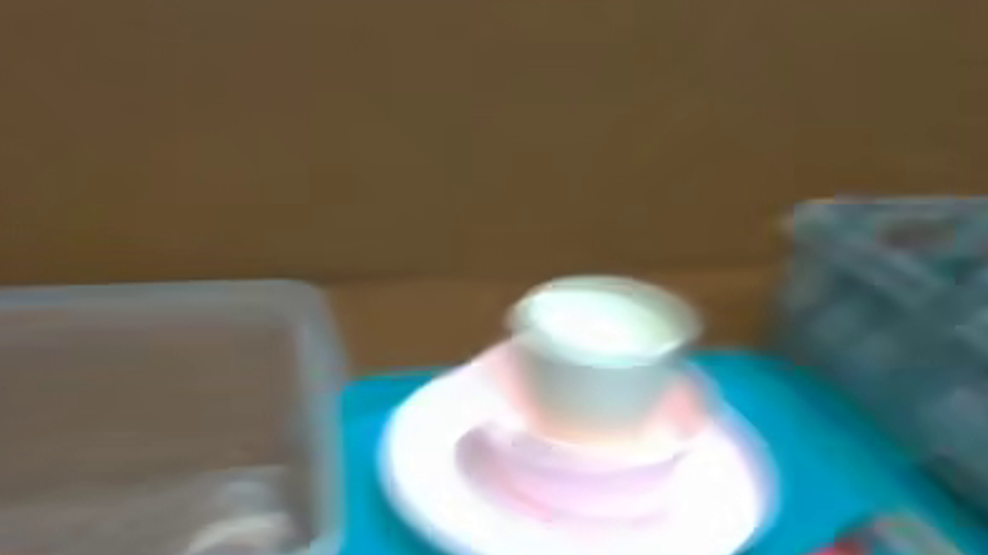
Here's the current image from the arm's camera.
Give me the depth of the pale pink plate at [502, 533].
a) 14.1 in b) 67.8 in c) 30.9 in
a
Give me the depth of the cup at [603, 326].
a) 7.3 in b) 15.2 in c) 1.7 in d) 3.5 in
b
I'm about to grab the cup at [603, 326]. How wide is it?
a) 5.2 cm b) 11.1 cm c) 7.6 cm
c
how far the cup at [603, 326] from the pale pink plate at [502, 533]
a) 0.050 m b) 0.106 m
b
